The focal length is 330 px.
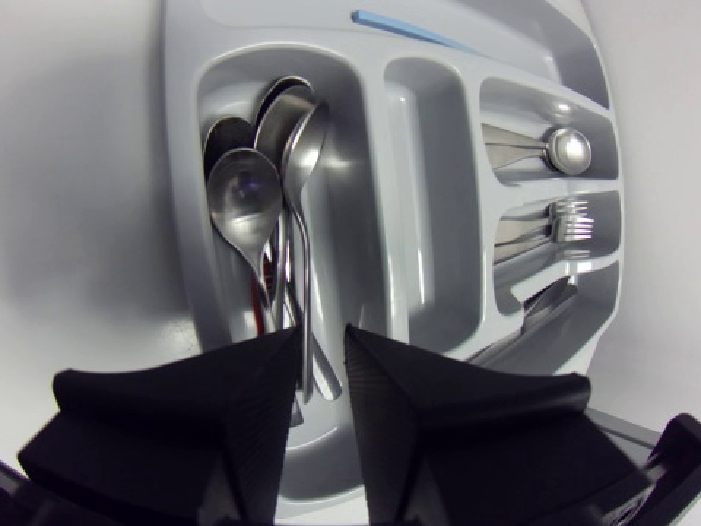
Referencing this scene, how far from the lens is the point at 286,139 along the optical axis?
0.11m

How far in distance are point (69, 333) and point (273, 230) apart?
0.323 feet

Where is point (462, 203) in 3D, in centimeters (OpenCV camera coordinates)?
(5.1, -2.6, 14.3)

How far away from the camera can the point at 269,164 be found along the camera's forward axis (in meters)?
0.11

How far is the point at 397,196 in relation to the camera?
11.8 centimetres

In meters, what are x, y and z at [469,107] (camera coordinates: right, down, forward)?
(0.053, -0.066, 0.126)

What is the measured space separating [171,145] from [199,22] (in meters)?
0.04

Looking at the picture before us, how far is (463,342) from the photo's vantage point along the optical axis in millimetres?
145

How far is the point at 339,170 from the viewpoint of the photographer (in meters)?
0.13

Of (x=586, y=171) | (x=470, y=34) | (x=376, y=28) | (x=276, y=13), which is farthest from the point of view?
(x=586, y=171)

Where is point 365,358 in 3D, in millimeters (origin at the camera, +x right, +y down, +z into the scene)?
(4, 23, 78)

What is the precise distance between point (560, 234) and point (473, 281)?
0.568 feet

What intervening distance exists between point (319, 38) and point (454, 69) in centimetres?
6.2

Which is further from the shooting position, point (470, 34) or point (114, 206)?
point (470, 34)

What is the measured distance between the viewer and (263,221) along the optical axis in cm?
11.6

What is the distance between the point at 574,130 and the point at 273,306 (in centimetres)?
29.2

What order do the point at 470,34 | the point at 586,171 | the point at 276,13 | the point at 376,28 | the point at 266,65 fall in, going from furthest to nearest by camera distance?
1. the point at 586,171
2. the point at 470,34
3. the point at 376,28
4. the point at 276,13
5. the point at 266,65

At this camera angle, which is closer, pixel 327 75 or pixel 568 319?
pixel 327 75

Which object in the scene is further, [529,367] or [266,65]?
[529,367]

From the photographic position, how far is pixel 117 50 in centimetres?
9.0

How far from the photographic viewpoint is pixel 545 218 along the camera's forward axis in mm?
243

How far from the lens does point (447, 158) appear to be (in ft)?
0.47

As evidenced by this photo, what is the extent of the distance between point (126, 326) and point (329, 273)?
9.0cm
